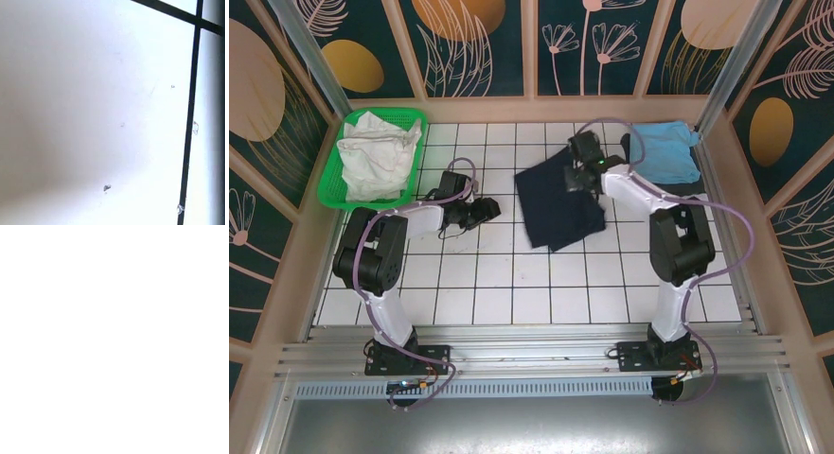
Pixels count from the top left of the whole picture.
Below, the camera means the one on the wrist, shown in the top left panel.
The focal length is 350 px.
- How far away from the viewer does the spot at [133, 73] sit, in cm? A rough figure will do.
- 13 centimetres.
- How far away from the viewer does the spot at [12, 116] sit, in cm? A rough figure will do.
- 10 centimetres.
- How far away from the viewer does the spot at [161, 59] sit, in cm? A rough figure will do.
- 14 centimetres.
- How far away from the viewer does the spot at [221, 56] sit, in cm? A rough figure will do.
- 16 centimetres.
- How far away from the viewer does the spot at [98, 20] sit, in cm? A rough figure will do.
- 12 centimetres.
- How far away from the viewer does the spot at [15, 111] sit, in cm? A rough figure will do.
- 10 centimetres.
